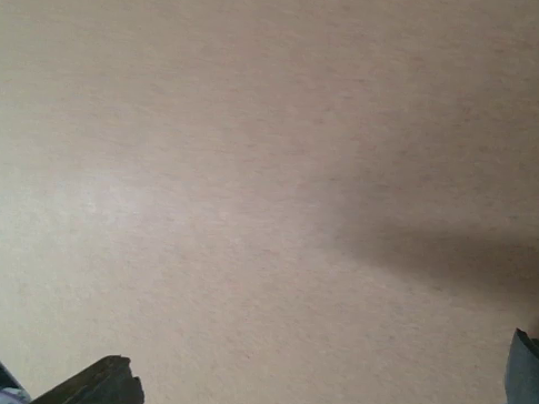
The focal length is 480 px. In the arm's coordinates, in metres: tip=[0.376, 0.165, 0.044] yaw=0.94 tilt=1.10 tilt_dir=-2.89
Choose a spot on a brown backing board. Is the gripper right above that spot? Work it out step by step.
Brown backing board: pixel (230, 129)
Where the gripper would land: (445, 366)
Offset right in the image ≈ -0.050 m
Offset up in the image ≈ 0.066 m
Image right, in the arm's axes = (cos(yaw), sin(yaw)) = (cos(0.94), sin(0.94)) = (0.590, 0.808)
Image up, in the arm's axes = (-sin(yaw), cos(yaw)) = (-0.808, 0.590)
Move = offset right × image right + offset up × image up = -0.050 × (0.590, 0.808) + 0.066 × (-0.808, 0.590) = (-0.083, -0.001) m
Goal = tip + move = (0.376, 0.165) + (-0.083, -0.001) = (0.293, 0.164) m
Distance to move = √((-0.083)² + (-0.001)²) = 0.083 m
Lined up (within 0.02 m)? 0.083 ≥ 0.02, so no
